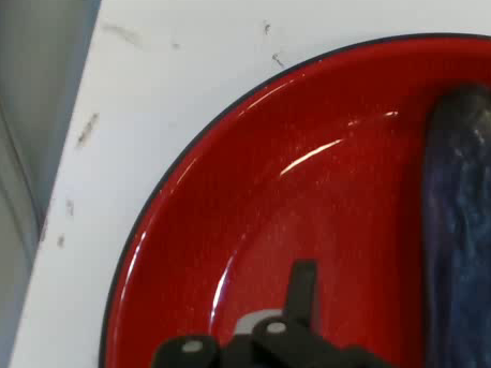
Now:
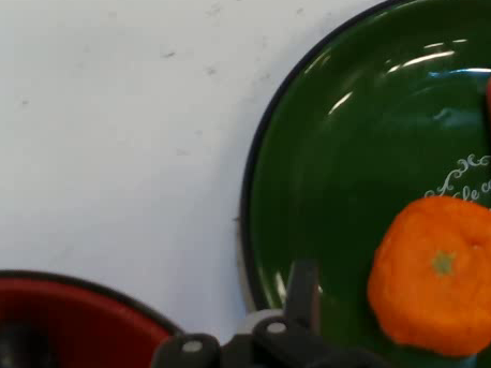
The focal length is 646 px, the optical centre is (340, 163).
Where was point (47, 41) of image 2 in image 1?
out of view
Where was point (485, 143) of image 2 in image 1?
out of view
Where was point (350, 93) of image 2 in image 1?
out of view
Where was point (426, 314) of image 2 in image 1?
out of view
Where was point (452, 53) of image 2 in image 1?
out of view
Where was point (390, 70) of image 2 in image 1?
out of view
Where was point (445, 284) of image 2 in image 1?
out of view
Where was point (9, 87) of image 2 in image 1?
out of view
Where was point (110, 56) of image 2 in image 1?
out of view
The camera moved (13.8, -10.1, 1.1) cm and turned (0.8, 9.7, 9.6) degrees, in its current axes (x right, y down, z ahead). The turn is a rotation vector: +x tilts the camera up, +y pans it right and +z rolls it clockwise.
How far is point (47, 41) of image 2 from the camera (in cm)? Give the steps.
In image 1: out of view, so can't triangulate
Depth by eye ≈ 34.8 cm
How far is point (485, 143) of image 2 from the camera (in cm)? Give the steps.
In image 1: out of view, so can't triangulate
Depth by eye ≈ 31.8 cm
